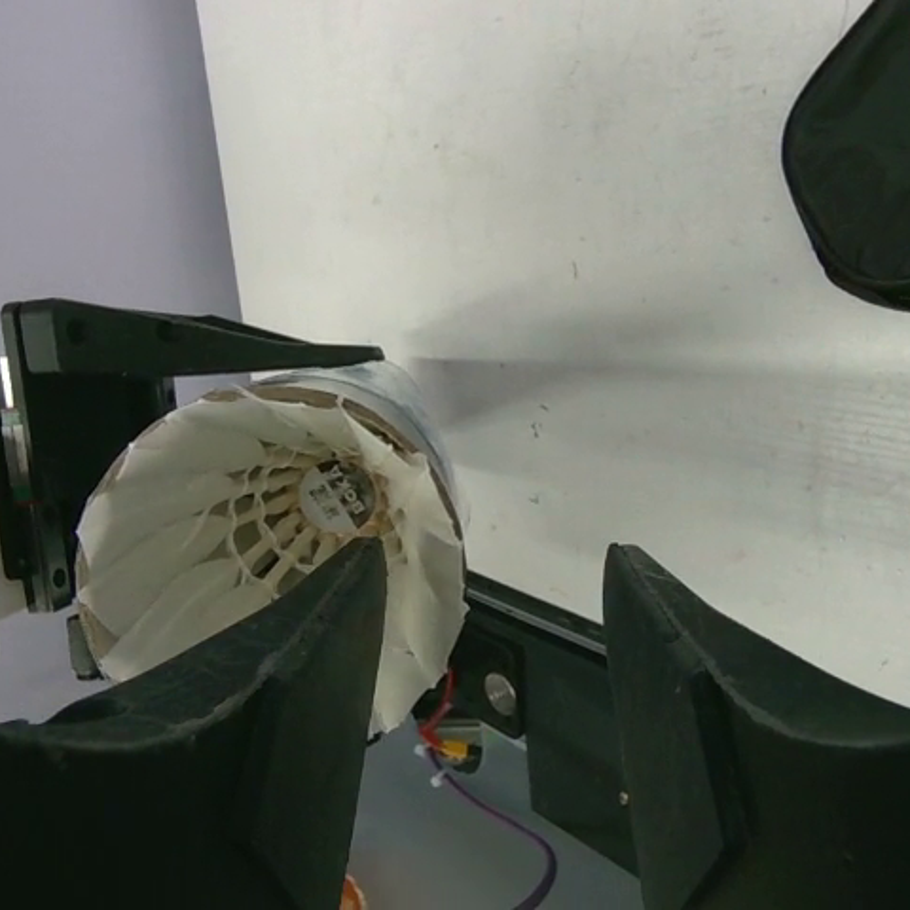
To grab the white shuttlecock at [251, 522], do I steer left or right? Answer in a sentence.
In the photo, the white shuttlecock at [251, 522] is found to the left of the gripper.
